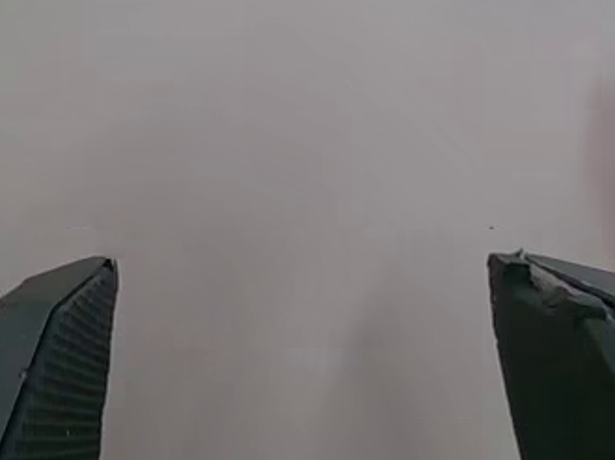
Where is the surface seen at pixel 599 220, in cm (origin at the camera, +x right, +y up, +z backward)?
(7.5, 0.3, -19.8)

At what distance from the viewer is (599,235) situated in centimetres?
19.4

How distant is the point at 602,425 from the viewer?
0.237 ft

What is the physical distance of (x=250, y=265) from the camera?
0.455 feet

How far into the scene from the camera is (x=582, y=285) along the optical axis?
8.3 centimetres

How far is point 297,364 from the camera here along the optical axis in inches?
5.10

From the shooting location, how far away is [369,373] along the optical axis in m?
0.134

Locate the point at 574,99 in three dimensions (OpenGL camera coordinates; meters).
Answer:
(0.082, 0.041, -0.234)

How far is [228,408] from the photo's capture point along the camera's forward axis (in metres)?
0.116

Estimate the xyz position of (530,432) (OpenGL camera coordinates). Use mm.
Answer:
(25, -23, -89)

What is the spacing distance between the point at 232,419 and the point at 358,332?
3.4 centimetres

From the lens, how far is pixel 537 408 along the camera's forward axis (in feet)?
0.285

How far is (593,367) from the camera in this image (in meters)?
0.074
